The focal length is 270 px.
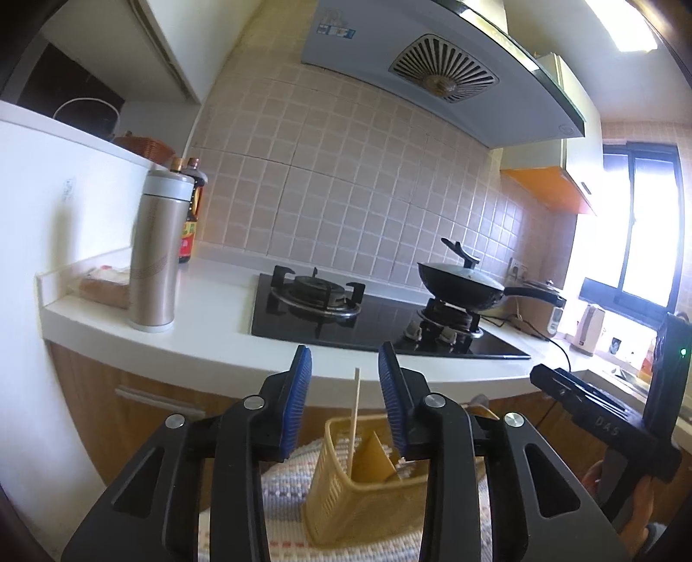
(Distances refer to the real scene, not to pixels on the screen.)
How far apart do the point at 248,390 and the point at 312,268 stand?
62.1 cm

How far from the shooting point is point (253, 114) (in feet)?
2.29

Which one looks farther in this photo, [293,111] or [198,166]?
[293,111]

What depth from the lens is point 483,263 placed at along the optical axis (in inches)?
43.10

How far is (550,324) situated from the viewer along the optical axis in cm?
91.7

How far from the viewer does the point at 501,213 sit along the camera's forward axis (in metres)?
1.06

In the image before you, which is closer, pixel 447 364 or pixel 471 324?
pixel 447 364

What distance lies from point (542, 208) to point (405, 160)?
3.017 feet

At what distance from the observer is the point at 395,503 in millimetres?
150

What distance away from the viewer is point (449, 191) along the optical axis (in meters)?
0.96

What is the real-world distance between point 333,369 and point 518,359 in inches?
21.03

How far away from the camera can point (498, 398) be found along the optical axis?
0.48 metres

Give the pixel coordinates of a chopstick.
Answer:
[355, 415]

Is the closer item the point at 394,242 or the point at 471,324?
the point at 471,324

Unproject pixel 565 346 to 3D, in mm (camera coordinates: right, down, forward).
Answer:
(1092, 292, 957)

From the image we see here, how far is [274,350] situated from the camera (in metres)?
0.35

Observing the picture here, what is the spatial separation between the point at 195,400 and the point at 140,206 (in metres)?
0.26

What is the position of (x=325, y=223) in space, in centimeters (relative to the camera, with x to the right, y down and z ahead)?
(-6.6, -21.3, 86.6)
